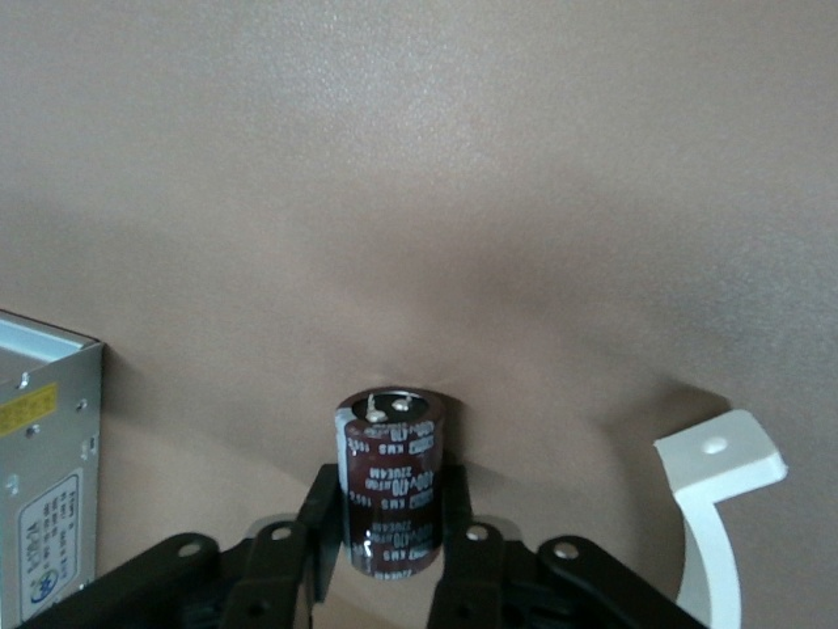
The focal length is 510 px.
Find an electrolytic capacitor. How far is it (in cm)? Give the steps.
Pixel: (388, 426)
Opposite edges: (389, 388), (389, 578)
Apparent span = 578 - 388 = 190 px
Actual span ~ 5.2 cm
Distance = focal length * actual span / apparent span = 510 * 5.2 / 190 = 14.0 cm
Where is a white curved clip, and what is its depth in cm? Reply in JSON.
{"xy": [720, 459], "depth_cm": 12.5}
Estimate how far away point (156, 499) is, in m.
0.18
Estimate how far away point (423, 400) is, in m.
0.15
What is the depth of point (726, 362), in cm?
13.4
